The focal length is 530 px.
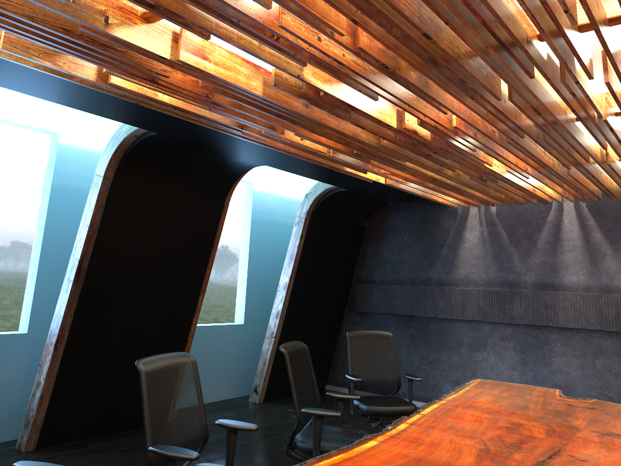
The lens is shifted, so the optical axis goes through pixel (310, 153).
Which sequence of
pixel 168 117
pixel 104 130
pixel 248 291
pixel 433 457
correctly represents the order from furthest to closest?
1. pixel 248 291
2. pixel 104 130
3. pixel 168 117
4. pixel 433 457

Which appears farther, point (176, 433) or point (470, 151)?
point (470, 151)

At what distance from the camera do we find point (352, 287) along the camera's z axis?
9.01 m

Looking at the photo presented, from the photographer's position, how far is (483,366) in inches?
294

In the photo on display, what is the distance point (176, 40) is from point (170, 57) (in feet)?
0.42

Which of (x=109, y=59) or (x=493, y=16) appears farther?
(x=109, y=59)

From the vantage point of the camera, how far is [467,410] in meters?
4.04

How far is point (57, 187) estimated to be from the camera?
20.2 ft

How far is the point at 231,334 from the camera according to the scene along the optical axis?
8.02 meters

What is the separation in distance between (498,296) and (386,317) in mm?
1846

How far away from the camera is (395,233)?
8744 mm

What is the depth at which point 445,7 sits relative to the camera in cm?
247

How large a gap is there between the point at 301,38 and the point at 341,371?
291 inches

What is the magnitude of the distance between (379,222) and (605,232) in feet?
11.0

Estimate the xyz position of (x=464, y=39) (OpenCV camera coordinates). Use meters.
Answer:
(0.77, -0.57, 2.66)

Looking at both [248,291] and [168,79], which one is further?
[248,291]

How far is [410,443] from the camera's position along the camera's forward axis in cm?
311

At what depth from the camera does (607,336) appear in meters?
6.64

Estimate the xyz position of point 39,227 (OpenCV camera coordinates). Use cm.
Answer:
(-308, 84, 605)

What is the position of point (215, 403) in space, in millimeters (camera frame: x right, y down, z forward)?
(-1338, 3533, 7500)

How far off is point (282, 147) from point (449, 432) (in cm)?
271

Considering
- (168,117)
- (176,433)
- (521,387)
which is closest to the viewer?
(176,433)

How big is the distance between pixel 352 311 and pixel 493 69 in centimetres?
670
